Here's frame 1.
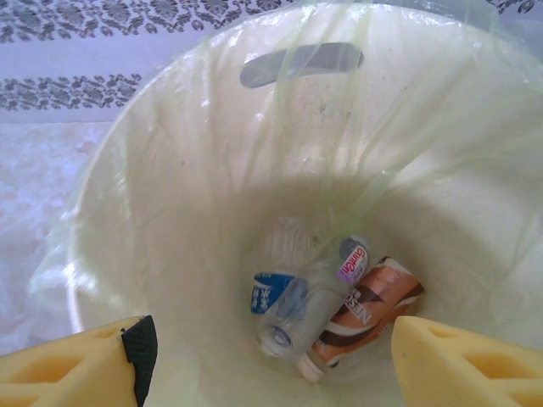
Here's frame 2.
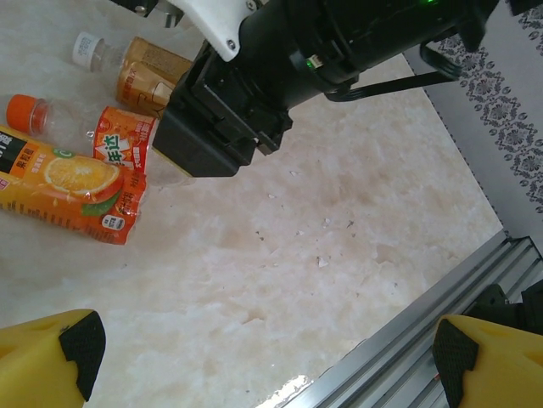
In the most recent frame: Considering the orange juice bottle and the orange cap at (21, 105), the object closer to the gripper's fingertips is the orange juice bottle.
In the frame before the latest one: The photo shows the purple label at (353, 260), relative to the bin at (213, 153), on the right.
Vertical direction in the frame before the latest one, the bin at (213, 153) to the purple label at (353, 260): down.
